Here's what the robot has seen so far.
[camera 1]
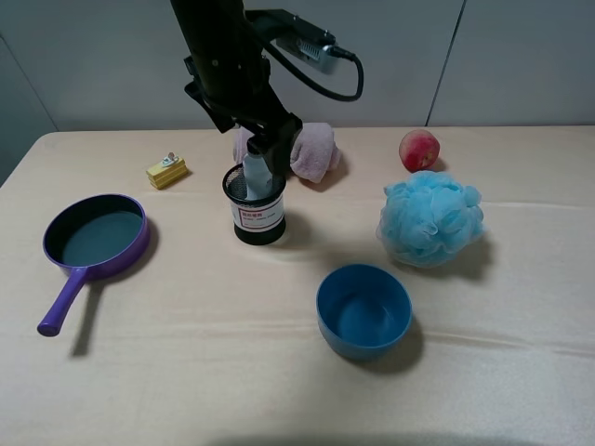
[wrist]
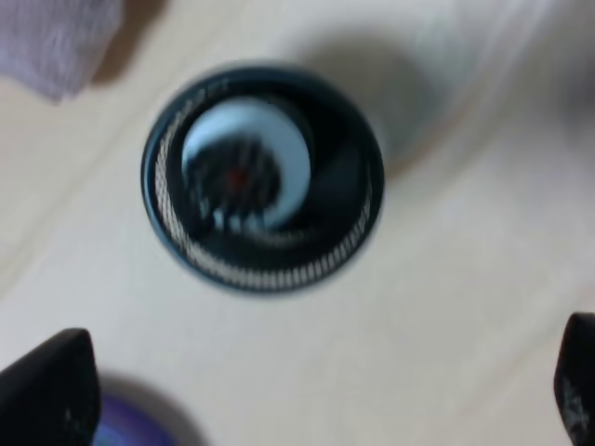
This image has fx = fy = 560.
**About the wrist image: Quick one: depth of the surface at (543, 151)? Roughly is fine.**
approx. 29 cm

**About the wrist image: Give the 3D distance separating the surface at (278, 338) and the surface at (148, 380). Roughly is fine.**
approx. 8 cm

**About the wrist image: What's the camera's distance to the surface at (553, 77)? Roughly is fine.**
approx. 29 cm

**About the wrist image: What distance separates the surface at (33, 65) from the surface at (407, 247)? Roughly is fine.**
approx. 20 cm

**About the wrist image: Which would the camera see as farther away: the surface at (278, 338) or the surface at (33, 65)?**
the surface at (278, 338)

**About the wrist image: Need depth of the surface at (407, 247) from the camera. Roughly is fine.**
approx. 31 cm

